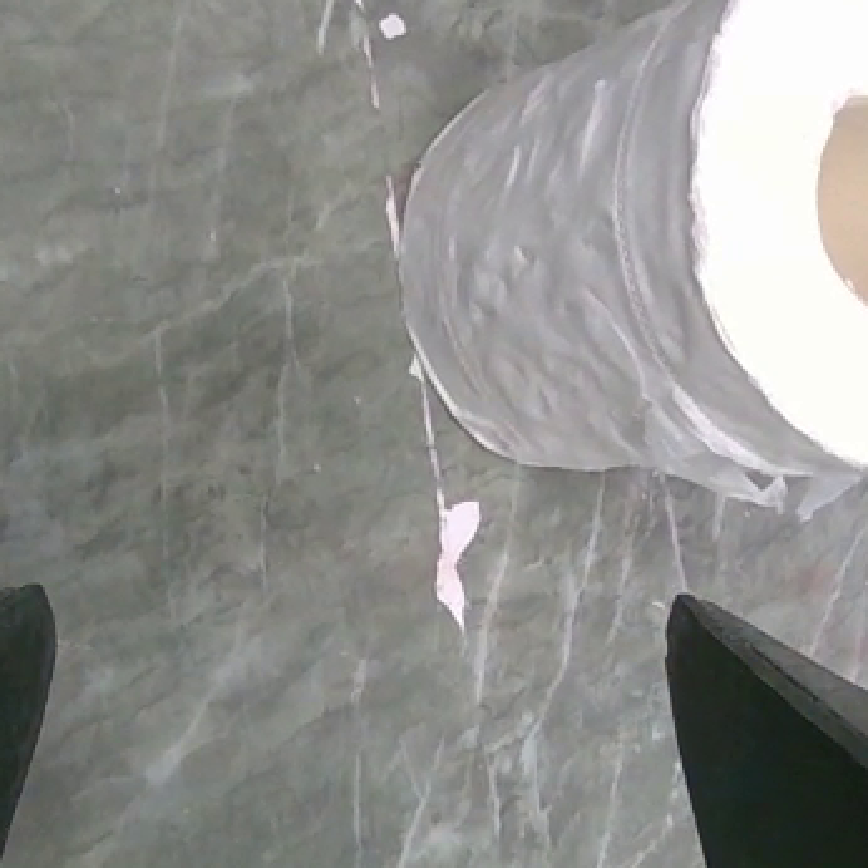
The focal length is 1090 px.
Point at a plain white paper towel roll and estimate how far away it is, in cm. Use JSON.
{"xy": [716, 229], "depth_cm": 18.5}
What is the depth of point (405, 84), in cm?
27.0
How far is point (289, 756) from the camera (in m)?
0.258
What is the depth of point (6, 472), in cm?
22.2
